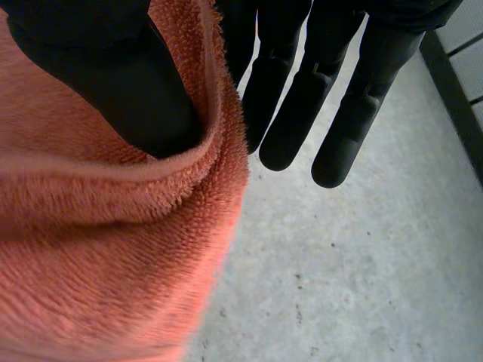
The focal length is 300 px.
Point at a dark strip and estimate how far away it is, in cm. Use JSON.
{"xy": [470, 132], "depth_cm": 112.6}
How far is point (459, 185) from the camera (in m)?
1.034
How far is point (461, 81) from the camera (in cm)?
114.3
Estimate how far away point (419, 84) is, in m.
1.104
